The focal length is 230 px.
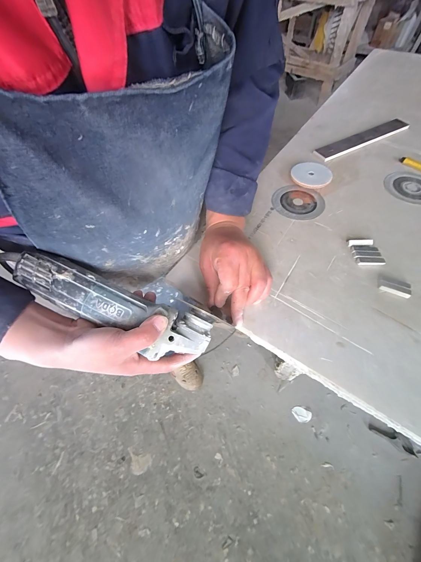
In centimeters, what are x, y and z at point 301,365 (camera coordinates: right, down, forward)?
(11.4, 10.6, 29.5)

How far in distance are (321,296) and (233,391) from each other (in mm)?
885

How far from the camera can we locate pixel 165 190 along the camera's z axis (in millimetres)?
264

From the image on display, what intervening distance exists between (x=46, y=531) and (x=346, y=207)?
145.3cm

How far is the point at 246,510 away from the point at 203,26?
4.094 ft

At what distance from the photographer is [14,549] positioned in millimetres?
846

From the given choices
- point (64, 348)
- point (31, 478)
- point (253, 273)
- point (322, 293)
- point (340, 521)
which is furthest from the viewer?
point (31, 478)

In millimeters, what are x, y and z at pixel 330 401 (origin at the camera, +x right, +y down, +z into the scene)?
(533, 533, 1036)

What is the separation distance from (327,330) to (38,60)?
0.373 m

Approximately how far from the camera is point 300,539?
2.670 ft

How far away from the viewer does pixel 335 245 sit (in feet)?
1.293

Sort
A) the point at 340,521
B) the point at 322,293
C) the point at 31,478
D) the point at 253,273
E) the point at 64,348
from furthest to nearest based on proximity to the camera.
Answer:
the point at 31,478 → the point at 340,521 → the point at 322,293 → the point at 253,273 → the point at 64,348

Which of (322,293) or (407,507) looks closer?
(322,293)

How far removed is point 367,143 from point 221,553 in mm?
1331

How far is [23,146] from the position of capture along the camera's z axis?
15.6 cm

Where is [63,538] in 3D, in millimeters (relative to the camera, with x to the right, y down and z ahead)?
(-544, 955, 868)

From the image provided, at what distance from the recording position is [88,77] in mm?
157

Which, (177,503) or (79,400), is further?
(79,400)

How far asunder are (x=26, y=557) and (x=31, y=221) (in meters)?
1.309

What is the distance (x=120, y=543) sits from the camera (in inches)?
33.07

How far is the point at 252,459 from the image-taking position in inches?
36.99

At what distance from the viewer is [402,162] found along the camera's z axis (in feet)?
1.649

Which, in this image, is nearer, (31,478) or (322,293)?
(322,293)
